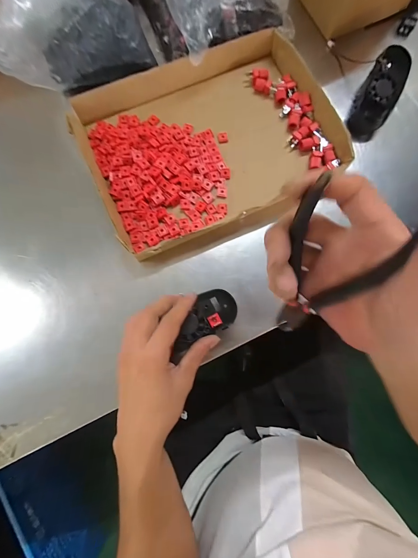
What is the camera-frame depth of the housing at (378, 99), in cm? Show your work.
Opposite edges: (406, 49), (351, 138)
Physical size across the line of sight ≈ 14.6 cm
Size in the image = √((406 - 351)² + (138 - 49)²) = 105 px
Focal length ≈ 250 px
Distance from the camera = focal length × physical size / size in the image = 250 × 14.6 / 105 = 34.8 cm
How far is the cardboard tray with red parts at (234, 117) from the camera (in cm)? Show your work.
Opposite edges: (98, 189), (333, 105)
Physical size across the line of sight ≈ 34.1 cm
Size in the image = √((333 - 98)² + (189 - 105)²) = 250 px
Distance from the camera = focal length × physical size / size in the image = 250 × 34.1 / 250 = 34.1 cm
